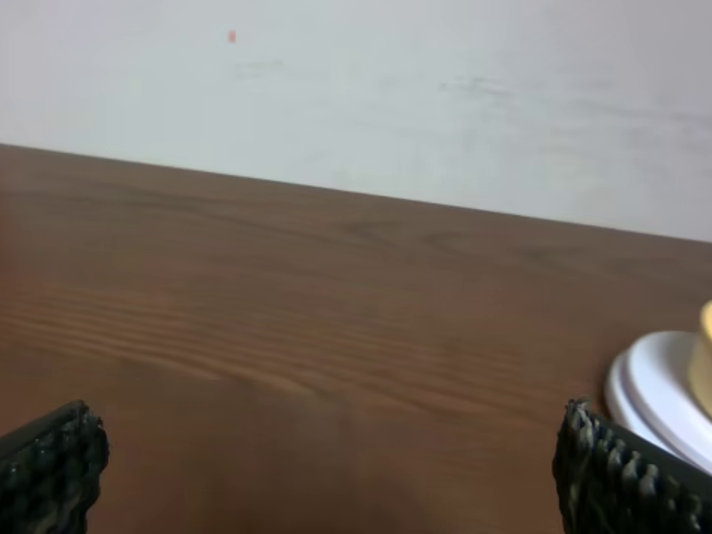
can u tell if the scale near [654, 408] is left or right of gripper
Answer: right
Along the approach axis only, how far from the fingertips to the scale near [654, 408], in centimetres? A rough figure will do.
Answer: 15
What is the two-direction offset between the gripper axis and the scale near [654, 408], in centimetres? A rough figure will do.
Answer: 20 right, 13 down
